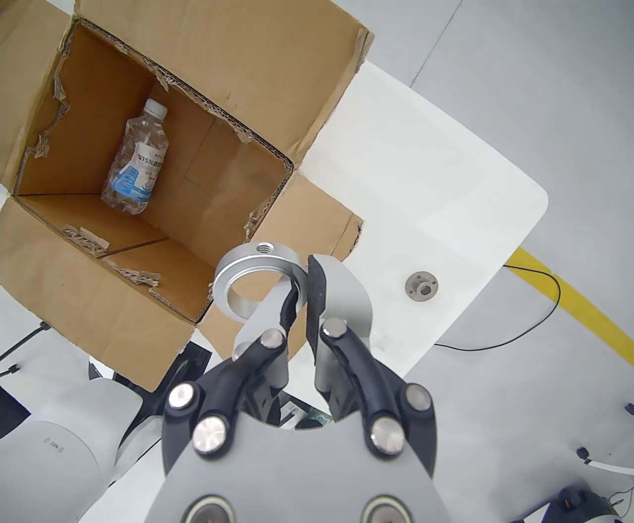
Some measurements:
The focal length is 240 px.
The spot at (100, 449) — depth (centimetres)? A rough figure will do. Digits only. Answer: 45
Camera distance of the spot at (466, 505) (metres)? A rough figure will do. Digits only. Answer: 1.28
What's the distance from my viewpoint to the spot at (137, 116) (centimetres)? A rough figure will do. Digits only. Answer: 37
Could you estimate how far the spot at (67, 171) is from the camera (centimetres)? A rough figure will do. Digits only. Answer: 33
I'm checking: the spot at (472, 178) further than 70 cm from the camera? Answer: no
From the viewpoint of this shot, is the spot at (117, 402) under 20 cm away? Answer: no
